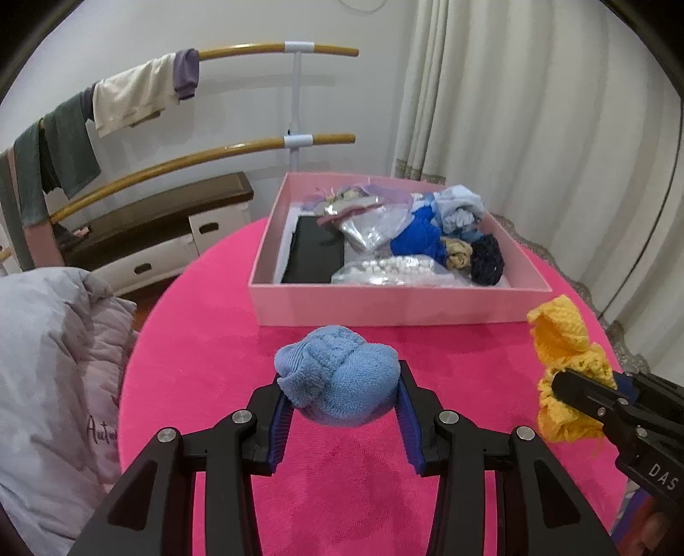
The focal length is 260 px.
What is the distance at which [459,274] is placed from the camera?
289mm

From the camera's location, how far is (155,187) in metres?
1.095

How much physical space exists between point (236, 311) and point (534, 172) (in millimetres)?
1206

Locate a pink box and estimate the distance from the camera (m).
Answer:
(398, 306), 0.216 m

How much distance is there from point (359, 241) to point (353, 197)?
104 mm

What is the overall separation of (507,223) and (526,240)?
6.40 inches

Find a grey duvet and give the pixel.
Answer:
[47, 364]

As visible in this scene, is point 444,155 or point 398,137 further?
point 398,137

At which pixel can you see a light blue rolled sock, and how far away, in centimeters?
[338, 381], 9.3 centimeters

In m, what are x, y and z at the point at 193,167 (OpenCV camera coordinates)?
(-0.811, -0.709, 1.143)

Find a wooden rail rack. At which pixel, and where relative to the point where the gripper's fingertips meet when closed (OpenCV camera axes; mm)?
(257, 146), offset (-373, -686, 829)

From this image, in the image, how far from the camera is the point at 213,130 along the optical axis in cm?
106.0

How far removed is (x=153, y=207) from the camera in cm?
101.1

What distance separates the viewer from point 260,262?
0.765ft

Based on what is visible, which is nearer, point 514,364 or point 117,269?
point 514,364

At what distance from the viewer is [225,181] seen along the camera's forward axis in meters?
1.185

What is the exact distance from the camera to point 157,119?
2.786ft

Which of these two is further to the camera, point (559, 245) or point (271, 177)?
point (271, 177)

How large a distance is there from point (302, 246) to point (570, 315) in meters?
0.248

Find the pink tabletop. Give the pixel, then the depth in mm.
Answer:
(205,342), 219 mm

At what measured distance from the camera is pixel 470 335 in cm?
25.1

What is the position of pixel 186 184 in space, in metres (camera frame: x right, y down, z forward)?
(-0.855, -0.619, 1.166)
